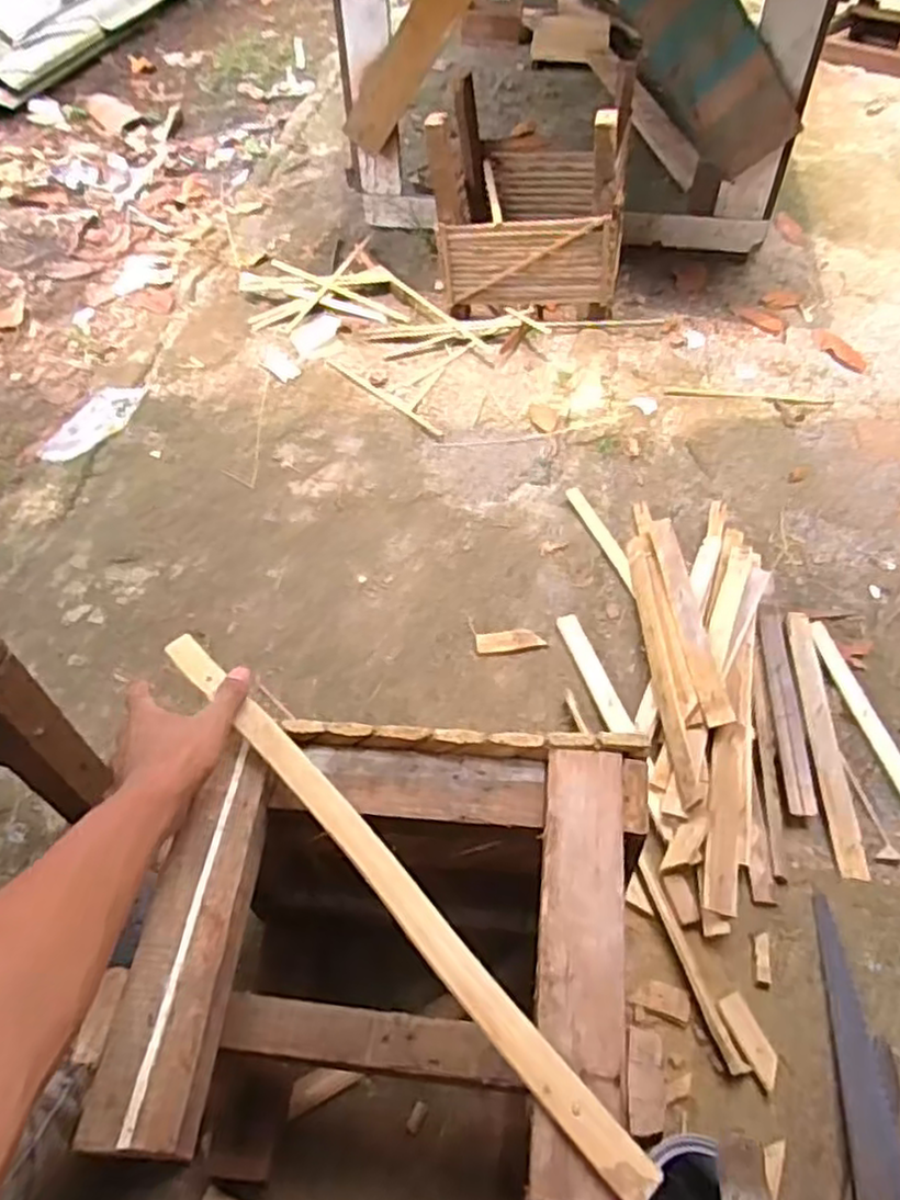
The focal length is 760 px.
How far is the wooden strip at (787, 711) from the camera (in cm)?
103.8
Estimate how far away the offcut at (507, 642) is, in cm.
111.0
